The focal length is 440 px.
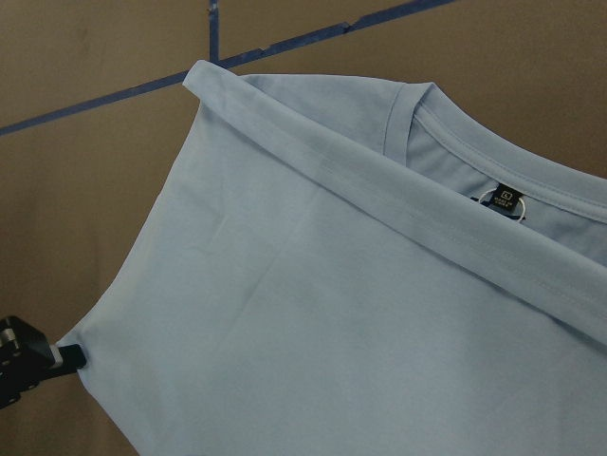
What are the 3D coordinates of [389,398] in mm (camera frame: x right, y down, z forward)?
(54, 110, 282)

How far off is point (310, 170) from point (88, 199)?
0.24 metres

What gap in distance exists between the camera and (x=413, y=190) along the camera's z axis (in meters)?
0.30

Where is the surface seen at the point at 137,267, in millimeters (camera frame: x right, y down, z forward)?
(-148, 36, 388)

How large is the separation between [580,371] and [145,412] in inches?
12.38

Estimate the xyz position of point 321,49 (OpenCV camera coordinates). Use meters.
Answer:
(0.014, -0.138, 0.344)

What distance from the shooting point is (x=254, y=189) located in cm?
34.9

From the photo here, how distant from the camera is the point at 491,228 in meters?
0.27

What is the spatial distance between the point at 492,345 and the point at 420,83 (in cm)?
18.0

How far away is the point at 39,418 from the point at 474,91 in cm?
46.9

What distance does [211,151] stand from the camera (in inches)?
14.66

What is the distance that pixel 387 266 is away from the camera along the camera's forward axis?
0.972 feet

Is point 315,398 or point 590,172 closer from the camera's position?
point 590,172

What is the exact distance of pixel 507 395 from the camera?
0.25 metres

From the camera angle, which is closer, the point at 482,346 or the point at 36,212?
the point at 482,346

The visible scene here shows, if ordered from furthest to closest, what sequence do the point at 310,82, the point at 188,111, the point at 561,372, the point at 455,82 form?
1. the point at 188,111
2. the point at 310,82
3. the point at 455,82
4. the point at 561,372

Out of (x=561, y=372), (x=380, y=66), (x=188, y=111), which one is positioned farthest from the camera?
(x=188, y=111)

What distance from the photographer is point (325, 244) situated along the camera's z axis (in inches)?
12.47

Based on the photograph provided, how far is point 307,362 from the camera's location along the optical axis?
30.9 cm

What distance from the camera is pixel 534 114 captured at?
273 millimetres

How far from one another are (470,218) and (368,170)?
0.08 m

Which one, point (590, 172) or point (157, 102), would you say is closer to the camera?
point (590, 172)

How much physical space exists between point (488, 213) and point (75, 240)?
374 millimetres
